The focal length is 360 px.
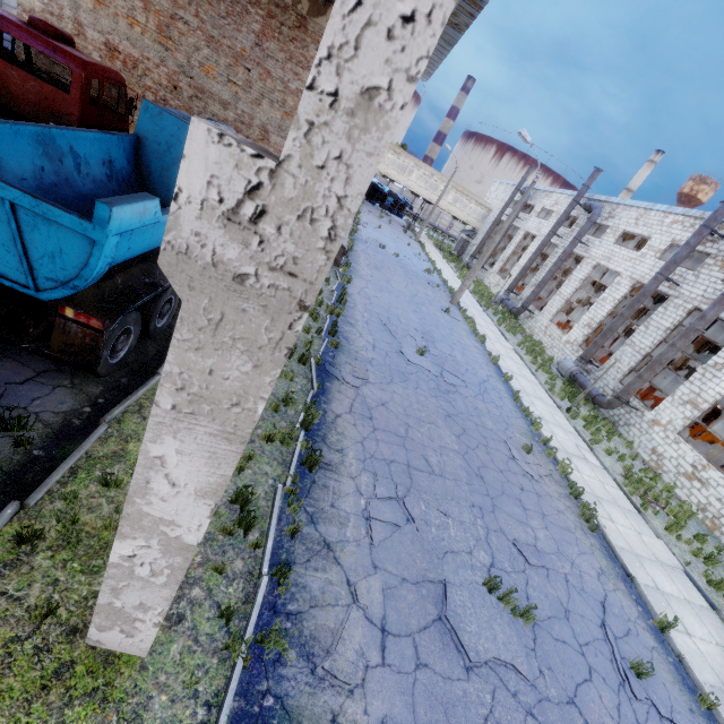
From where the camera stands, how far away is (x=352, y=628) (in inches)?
194

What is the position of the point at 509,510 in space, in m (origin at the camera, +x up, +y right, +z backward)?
(-3.65, 3.63, -8.89)

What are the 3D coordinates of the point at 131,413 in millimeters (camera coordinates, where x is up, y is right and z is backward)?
(-857, -3833, -6027)

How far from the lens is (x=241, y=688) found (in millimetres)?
3936

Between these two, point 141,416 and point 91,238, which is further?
point 141,416

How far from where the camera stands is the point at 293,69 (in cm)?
1227

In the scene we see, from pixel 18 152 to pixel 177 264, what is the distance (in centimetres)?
684

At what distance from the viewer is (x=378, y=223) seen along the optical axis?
135 ft

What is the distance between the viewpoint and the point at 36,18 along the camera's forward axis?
916 centimetres

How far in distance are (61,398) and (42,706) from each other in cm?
393

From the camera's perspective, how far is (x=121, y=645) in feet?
12.0

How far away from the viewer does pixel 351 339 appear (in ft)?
40.9

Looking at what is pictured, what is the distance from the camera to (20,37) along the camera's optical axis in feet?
29.5

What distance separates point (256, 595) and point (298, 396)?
447 cm

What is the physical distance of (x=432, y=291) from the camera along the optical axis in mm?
25406

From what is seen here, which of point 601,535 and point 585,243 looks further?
point 585,243

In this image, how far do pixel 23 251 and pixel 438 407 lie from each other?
33.0 feet

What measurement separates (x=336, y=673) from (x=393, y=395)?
23.1 feet

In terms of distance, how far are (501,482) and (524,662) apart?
4.45 meters

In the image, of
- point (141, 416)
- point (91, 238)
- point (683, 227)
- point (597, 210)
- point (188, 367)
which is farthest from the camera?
point (597, 210)

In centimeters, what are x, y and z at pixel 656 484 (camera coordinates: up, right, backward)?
(-483, 1161, -1426)

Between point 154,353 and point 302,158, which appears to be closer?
point 302,158

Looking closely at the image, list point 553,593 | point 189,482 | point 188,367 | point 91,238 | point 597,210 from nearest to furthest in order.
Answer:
1. point 188,367
2. point 189,482
3. point 91,238
4. point 553,593
5. point 597,210
